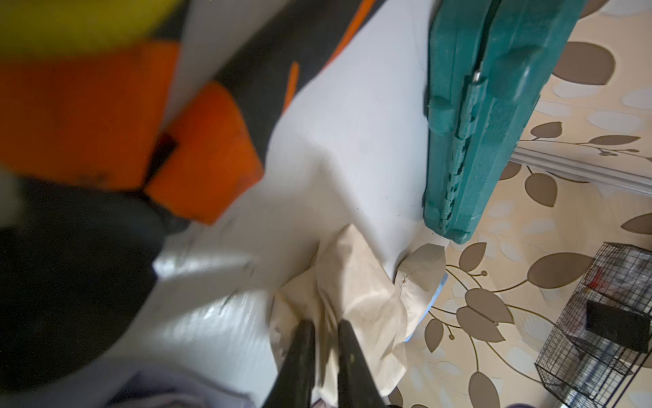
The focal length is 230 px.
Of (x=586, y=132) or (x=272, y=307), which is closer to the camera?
(x=272, y=307)

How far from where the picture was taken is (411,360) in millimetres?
829

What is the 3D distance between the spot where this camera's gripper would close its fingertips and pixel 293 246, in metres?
0.036

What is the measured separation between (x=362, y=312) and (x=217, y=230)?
0.072 meters

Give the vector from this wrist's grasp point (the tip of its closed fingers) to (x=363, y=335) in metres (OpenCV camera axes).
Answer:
(0.017, 0.006, 0.009)

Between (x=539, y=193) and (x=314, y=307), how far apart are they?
86.1 cm

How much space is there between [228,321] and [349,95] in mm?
96

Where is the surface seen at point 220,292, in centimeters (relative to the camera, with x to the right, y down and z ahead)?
(-3.8, 3.0, 8.1)

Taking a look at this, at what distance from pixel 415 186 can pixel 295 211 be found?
0.506 ft

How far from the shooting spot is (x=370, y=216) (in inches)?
6.17

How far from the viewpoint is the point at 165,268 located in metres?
0.063

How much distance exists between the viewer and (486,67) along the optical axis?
0.363 feet

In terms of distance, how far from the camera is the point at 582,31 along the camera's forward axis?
27.5cm

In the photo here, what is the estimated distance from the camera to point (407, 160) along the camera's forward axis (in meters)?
0.172

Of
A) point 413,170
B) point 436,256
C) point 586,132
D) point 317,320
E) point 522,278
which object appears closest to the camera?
point 317,320

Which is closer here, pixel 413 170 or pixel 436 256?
pixel 413 170

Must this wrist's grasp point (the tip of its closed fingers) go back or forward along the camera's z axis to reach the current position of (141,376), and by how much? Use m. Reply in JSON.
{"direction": "back", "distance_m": 0.026}

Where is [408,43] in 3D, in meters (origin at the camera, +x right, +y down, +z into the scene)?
(0.040, -0.074, 0.111)

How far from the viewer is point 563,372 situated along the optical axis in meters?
0.590

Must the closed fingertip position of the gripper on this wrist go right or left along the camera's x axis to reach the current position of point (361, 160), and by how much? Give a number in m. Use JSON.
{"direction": "right", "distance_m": 0.019}

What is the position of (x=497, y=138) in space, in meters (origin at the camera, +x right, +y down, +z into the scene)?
(0.104, -0.037, 0.137)

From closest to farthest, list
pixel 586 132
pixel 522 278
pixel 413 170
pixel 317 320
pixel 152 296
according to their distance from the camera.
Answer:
pixel 152 296 → pixel 317 320 → pixel 413 170 → pixel 586 132 → pixel 522 278

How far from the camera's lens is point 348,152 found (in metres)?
0.106

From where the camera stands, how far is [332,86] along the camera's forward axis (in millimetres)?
81

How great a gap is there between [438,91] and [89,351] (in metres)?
0.172

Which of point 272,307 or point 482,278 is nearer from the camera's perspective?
point 272,307

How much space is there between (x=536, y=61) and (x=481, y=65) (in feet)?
0.067
